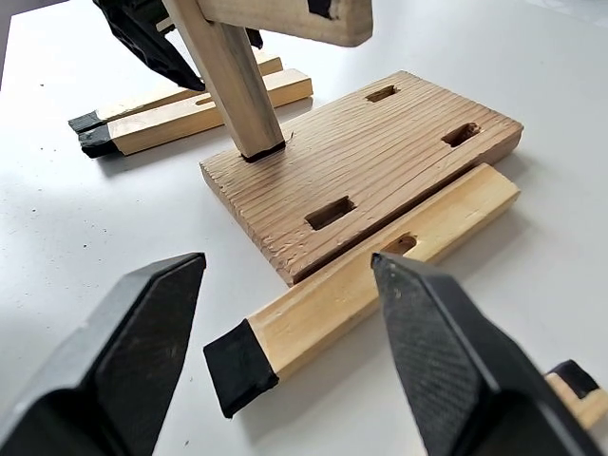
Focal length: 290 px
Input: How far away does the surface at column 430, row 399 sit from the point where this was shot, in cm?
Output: roughly 6.7 cm
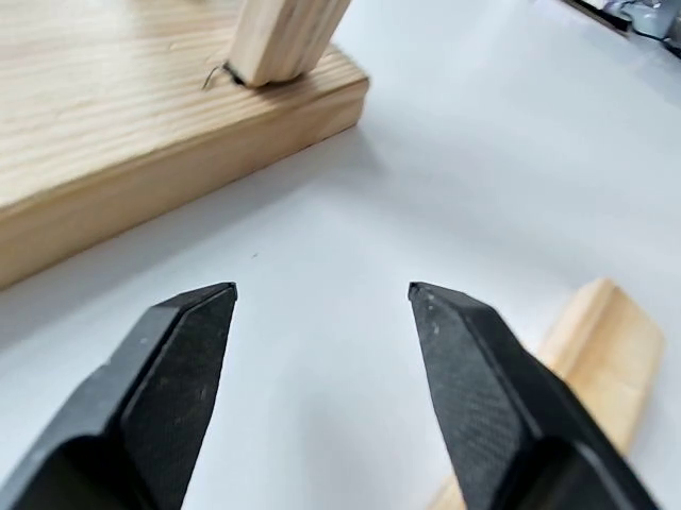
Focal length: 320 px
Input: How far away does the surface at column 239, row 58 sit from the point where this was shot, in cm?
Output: roughly 13.4 cm
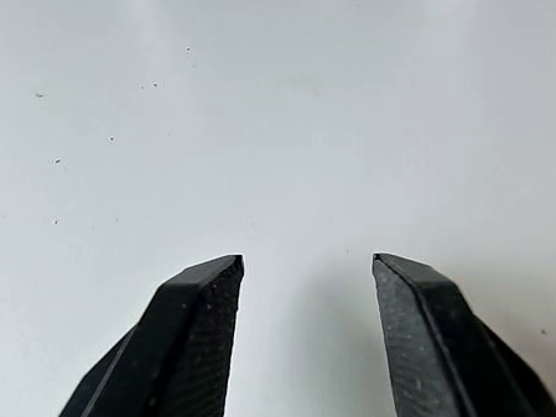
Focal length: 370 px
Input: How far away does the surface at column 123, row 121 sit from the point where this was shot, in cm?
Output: roughly 18.5 cm
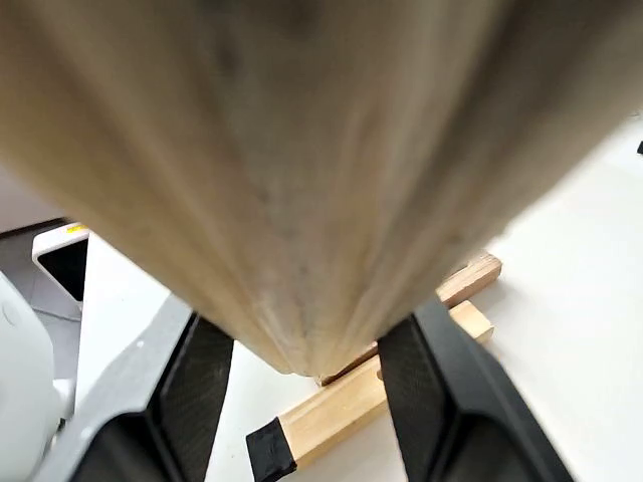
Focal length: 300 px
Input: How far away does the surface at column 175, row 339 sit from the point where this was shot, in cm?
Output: roughly 6.3 cm
